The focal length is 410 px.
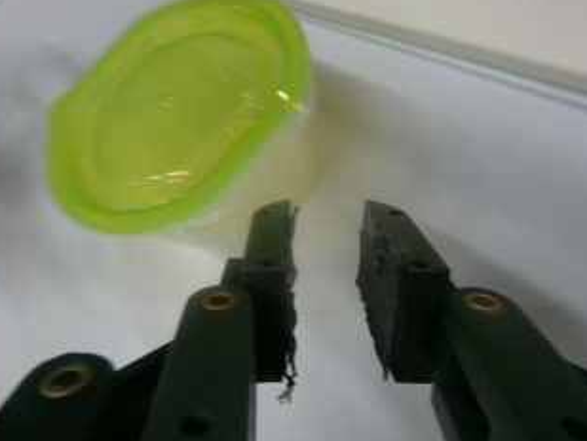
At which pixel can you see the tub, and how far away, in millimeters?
[173,120], 152 millimeters

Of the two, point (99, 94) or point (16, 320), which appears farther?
point (16, 320)

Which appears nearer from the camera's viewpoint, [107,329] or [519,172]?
[519,172]

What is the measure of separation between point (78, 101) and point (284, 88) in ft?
0.292

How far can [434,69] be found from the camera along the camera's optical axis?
0.182m

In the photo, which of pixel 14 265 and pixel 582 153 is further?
pixel 14 265

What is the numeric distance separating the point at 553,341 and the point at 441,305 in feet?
0.245

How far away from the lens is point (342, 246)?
0.162m

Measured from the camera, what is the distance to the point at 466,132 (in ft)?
0.535

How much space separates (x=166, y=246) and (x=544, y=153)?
0.161 metres

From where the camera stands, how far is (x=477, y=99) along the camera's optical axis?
0.168 metres

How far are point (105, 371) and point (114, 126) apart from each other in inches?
4.78

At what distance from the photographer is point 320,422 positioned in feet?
0.450

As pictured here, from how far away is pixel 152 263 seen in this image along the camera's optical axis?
193mm

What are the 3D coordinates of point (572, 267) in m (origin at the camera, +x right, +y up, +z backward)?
(0.087, -0.015, -0.130)

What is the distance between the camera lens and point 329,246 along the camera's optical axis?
0.538 ft

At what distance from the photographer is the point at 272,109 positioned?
5.10 inches

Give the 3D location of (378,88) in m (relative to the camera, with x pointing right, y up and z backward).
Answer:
(0.039, 0.060, -0.188)
